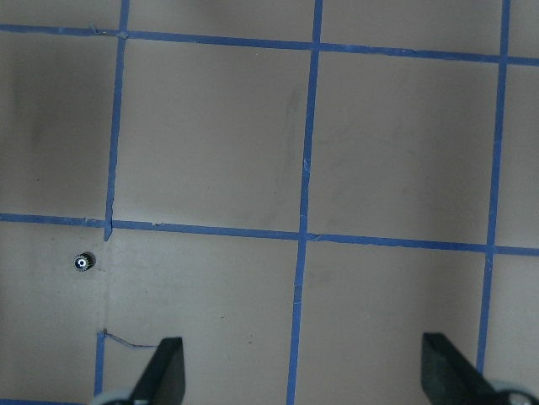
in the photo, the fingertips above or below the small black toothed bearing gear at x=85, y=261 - Below
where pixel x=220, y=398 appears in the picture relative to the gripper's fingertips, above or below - Below
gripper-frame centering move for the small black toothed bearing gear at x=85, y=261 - Left 25 cm and down 5 cm
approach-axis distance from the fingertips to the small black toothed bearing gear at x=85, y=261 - 33 cm
